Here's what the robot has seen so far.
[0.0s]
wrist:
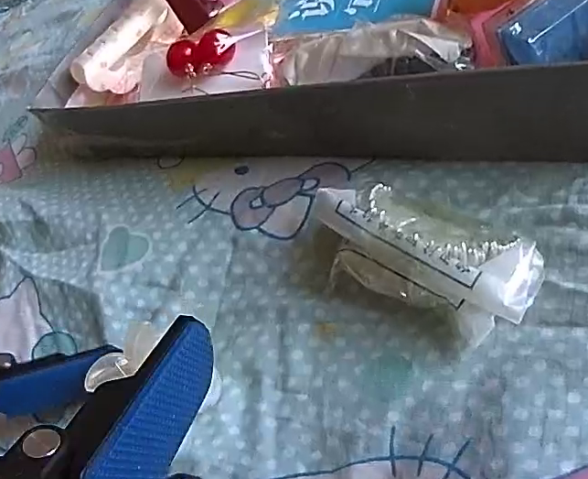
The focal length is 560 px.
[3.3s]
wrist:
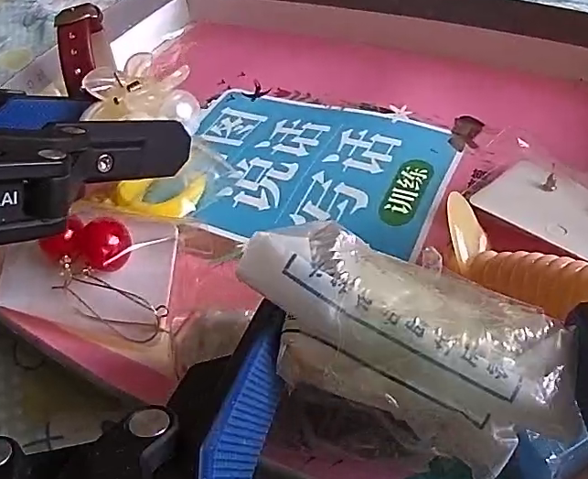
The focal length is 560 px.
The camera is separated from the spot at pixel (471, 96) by 9.4 in.
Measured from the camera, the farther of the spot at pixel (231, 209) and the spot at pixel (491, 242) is the spot at pixel (231, 209).
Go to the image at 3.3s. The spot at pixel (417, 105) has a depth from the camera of 9.4 in.
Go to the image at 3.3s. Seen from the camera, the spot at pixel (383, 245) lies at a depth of 7.4 in.
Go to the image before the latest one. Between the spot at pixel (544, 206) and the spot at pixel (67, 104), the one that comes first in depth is the spot at pixel (544, 206).
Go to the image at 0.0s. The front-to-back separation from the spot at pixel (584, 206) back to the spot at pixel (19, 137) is 8.3 in.
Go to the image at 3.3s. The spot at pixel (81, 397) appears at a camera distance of 6.5 in.
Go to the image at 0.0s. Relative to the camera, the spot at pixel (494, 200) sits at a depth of 6.6 in.
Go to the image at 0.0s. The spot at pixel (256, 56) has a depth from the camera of 9.1 in.
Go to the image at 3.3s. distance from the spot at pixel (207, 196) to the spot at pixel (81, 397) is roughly 3.4 in
